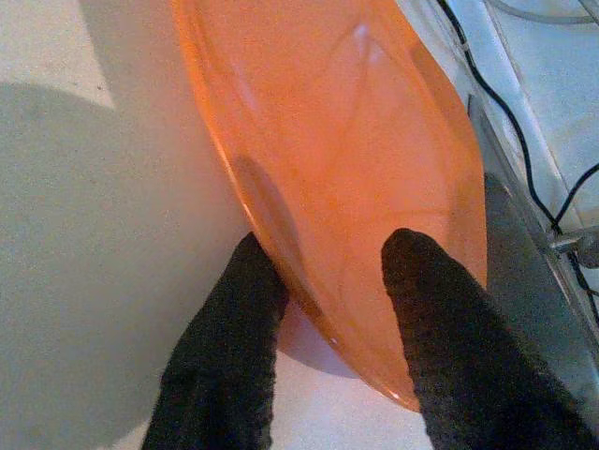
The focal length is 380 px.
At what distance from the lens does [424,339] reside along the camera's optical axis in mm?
75

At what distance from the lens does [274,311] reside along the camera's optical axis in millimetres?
73

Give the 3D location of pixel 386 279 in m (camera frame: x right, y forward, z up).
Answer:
(0.023, 0.098, -0.013)

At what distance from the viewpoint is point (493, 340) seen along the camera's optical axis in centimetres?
6.3

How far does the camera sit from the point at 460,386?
0.063 metres

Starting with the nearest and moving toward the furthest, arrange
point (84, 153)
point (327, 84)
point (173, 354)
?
point (173, 354) < point (84, 153) < point (327, 84)

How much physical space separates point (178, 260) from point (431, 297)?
5.9cm

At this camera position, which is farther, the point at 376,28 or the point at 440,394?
the point at 376,28

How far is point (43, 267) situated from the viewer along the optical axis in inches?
2.96

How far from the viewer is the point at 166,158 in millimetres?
99

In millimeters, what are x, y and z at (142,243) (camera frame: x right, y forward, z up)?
(-37, 90, -3)

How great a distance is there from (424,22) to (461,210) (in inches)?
7.93

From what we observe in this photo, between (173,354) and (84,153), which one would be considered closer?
(173,354)

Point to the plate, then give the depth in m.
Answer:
(345, 160), 0.157 m

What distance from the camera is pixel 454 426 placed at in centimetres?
6.4

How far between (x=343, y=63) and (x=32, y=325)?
0.166 metres

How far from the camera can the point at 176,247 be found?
0.308 ft

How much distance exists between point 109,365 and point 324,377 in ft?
0.193
